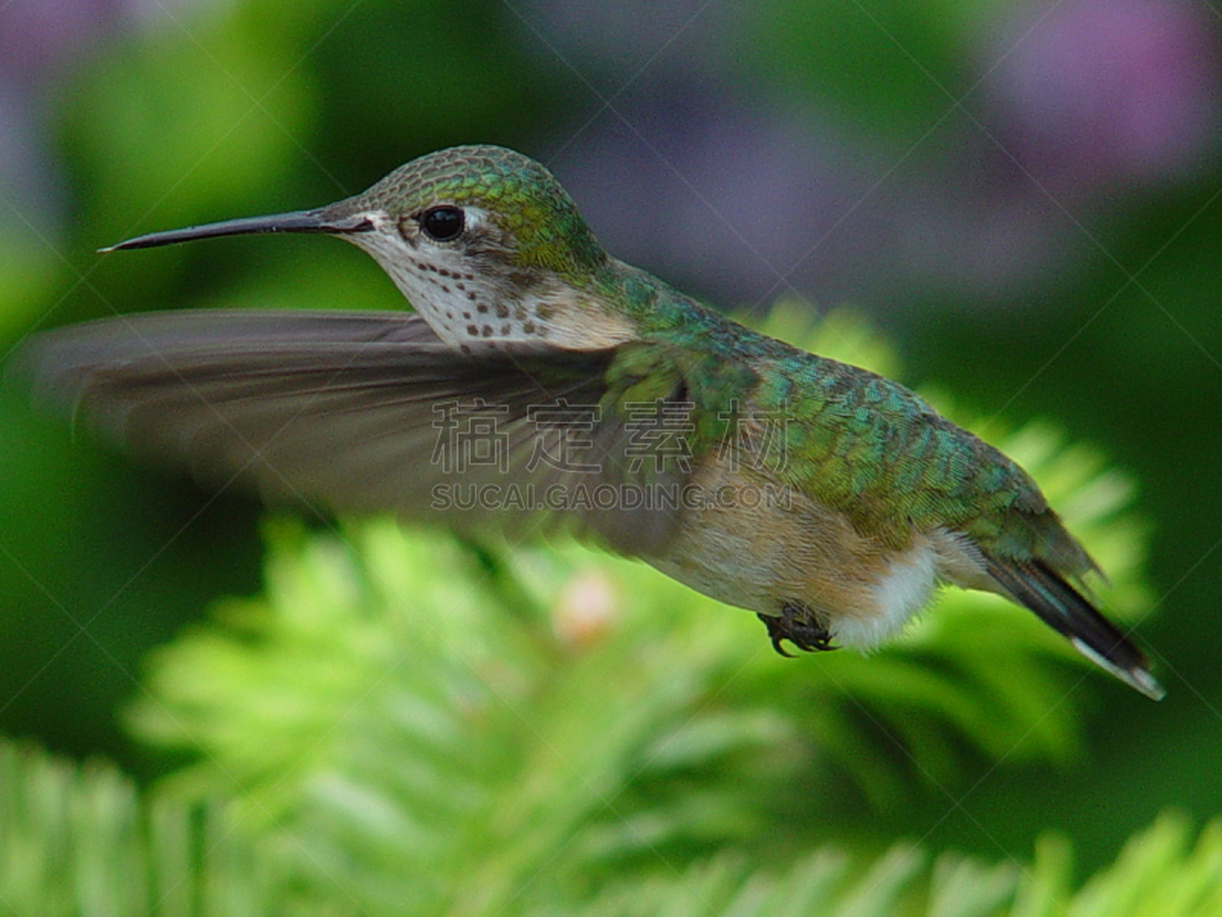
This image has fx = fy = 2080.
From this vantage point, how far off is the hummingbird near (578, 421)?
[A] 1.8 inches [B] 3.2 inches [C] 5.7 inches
C
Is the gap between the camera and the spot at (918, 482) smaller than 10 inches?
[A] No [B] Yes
B
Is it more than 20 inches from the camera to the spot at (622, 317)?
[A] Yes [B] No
B
